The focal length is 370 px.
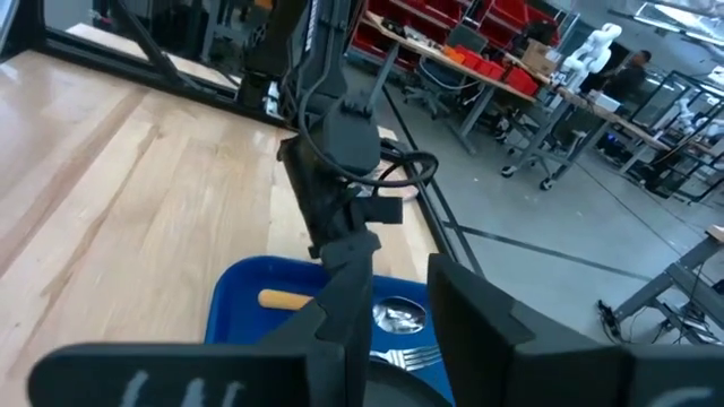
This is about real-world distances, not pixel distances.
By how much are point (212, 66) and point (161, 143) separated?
1.071ft

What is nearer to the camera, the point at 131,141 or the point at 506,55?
the point at 131,141

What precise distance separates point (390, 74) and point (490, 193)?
198.3cm

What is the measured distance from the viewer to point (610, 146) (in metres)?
5.338

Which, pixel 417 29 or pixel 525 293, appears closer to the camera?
pixel 525 293

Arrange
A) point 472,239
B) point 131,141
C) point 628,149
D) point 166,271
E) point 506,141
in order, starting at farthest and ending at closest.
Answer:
point 628,149, point 506,141, point 472,239, point 131,141, point 166,271

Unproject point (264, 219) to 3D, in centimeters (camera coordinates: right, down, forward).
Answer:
(-14.1, 2.1, 52.0)

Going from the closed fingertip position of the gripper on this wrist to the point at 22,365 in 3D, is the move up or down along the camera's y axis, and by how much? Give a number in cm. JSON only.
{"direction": "down", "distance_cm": 10.6}

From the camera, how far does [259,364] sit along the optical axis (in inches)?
1.36

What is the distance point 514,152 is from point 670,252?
6.541ft

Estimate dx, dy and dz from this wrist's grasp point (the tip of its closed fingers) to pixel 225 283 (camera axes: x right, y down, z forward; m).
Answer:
(-0.158, 0.065, 0.280)

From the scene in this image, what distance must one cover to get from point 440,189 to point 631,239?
2.488 m

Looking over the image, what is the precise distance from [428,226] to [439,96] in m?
3.805

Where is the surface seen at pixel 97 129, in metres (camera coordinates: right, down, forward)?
(-0.379, -0.108, 0.516)

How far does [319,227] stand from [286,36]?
0.383 m

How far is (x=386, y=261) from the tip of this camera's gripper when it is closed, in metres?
0.460

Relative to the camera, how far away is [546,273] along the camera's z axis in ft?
8.275

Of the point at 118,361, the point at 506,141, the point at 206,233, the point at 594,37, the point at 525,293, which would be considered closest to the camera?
the point at 118,361

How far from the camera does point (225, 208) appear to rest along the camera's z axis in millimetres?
505

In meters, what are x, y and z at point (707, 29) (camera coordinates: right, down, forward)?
(4.112, -2.095, 4.337)

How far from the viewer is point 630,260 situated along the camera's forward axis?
332.6 centimetres

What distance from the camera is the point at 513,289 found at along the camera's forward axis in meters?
2.198

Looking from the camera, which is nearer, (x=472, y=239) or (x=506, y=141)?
(x=472, y=239)

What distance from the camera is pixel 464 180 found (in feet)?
10.419

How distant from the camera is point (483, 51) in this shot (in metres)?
3.590

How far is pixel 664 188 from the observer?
16.337 feet

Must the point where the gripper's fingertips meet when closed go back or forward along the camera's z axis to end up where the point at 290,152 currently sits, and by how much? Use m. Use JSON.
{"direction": "forward", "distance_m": 0.292}
